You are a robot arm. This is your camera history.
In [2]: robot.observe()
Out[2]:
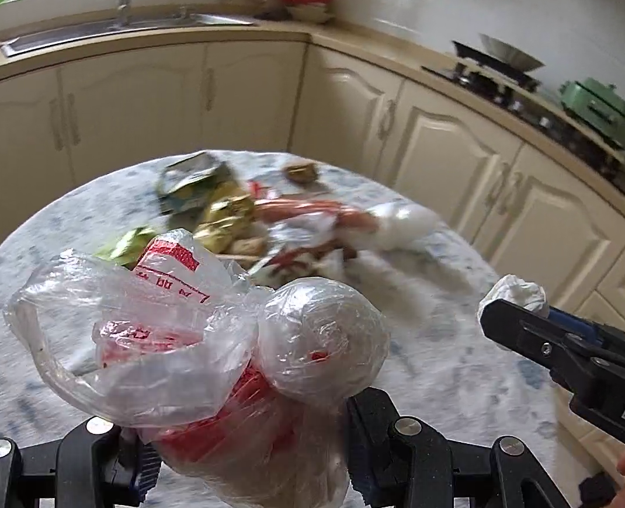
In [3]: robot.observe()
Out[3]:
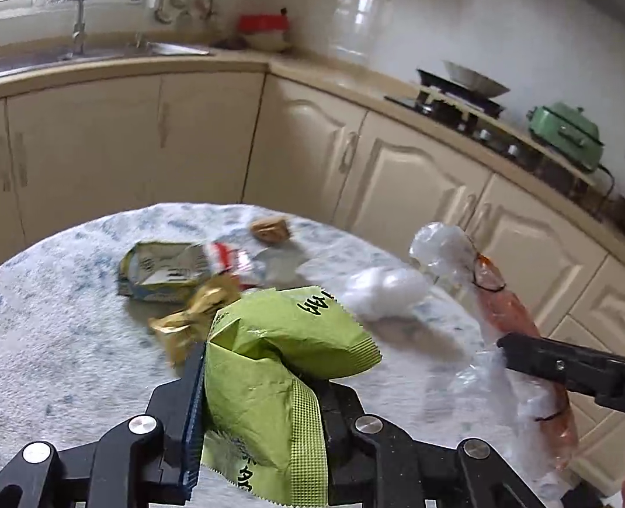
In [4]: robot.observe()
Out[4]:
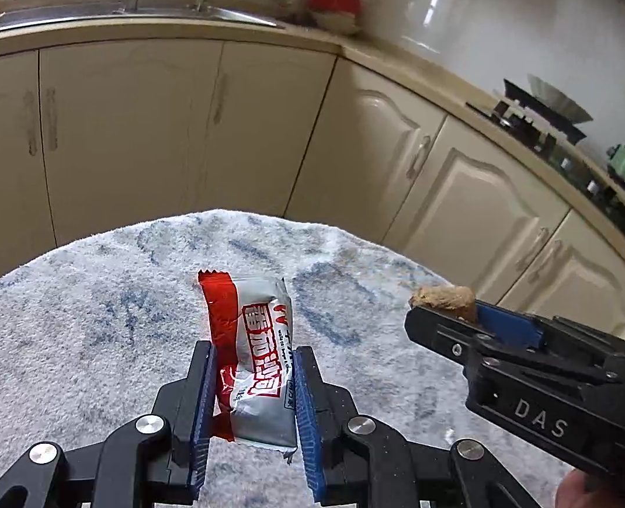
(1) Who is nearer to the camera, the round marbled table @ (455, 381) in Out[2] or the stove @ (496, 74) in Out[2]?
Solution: The round marbled table.
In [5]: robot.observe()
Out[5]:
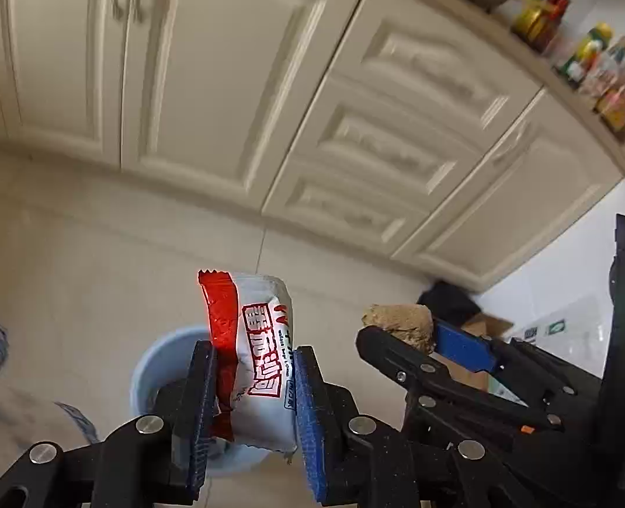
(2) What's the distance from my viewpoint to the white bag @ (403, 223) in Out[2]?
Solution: 0.339 m.
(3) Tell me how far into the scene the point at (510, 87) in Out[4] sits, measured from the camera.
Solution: 0.836 m.
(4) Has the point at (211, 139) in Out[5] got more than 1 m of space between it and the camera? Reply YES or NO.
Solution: NO.
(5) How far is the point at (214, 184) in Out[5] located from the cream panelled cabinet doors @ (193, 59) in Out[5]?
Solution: 0.353 m.
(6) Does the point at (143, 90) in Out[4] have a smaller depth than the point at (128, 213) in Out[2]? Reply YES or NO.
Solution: NO.
